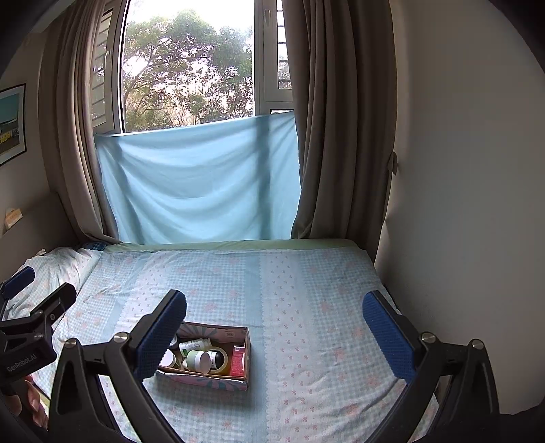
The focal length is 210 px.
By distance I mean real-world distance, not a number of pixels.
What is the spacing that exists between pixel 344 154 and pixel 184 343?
39.10 inches

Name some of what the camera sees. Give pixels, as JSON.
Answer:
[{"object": "wall", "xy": [470, 170]}]

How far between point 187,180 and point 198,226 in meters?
0.303

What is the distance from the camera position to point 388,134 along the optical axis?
79.0cm

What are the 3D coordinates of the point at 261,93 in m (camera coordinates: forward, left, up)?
(0.909, 0.059, 0.727)

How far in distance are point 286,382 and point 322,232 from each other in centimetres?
78.4

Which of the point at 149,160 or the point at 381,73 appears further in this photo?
the point at 149,160

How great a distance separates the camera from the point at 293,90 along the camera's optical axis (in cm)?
78.1

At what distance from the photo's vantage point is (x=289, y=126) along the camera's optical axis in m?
0.997

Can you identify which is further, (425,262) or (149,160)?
(149,160)

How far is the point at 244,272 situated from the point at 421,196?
837mm

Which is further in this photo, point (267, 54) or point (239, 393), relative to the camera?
point (267, 54)

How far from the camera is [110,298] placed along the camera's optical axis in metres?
0.719

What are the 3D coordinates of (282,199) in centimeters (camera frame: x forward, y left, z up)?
(121.7, -5.9, 20.0)

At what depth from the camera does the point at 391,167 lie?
837 mm

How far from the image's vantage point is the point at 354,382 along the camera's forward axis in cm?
47.0

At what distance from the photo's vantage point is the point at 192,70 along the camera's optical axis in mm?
826

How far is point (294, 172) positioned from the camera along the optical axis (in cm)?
113.1
